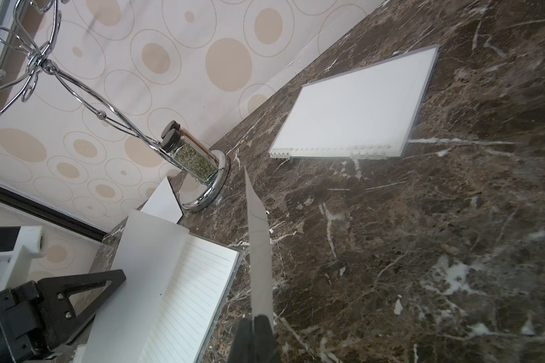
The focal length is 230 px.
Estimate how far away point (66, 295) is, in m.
0.253
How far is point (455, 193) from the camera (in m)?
0.201
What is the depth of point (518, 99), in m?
0.204
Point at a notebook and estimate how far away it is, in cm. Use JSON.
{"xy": [354, 112], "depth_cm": 31.8}
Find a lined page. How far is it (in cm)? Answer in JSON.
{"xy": [205, 265], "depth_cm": 37.8}
